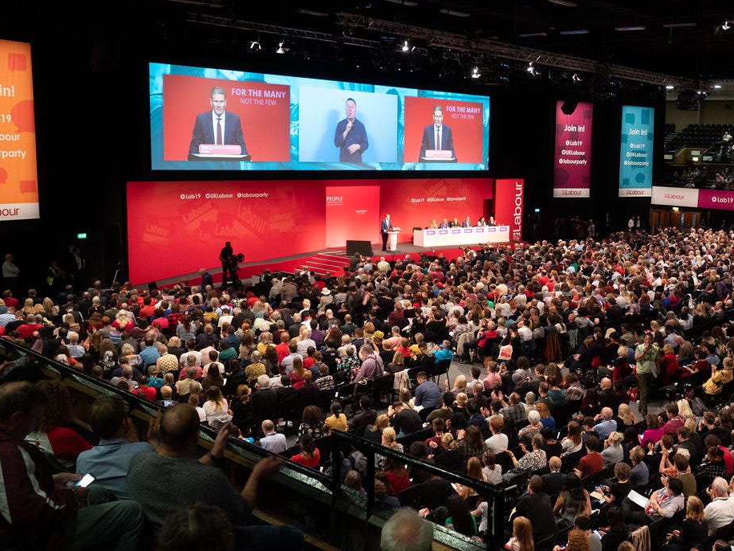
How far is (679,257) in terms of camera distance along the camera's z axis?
63.8 feet

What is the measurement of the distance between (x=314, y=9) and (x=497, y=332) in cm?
780

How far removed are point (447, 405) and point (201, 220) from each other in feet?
41.1

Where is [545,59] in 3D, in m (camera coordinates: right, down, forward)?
(4.69, -5.70, 20.04)

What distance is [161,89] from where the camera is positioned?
1775 centimetres

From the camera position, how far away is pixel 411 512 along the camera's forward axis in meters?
2.66

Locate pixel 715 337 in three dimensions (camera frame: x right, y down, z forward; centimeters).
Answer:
(560, 101, 1180)

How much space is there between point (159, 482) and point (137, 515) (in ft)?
0.43

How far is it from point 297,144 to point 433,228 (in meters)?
5.66

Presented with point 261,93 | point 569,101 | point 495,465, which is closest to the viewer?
point 495,465

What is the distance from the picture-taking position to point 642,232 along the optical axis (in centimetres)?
2640

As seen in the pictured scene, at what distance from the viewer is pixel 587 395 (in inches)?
375

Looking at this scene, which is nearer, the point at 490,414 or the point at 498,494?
the point at 498,494

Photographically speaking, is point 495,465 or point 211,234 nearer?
point 495,465

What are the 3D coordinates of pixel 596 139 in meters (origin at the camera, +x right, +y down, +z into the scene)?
(8.32, -4.96, 27.32)

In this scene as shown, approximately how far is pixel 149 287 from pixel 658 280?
10.1m

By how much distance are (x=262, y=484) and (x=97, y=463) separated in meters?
0.86

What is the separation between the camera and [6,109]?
49.7 ft

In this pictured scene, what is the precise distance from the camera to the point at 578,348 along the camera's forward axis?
1215 cm

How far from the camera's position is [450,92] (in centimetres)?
2281

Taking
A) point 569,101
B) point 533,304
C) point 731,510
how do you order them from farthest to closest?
point 569,101 → point 533,304 → point 731,510

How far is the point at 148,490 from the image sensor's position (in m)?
3.18

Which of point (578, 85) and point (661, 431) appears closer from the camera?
point (661, 431)
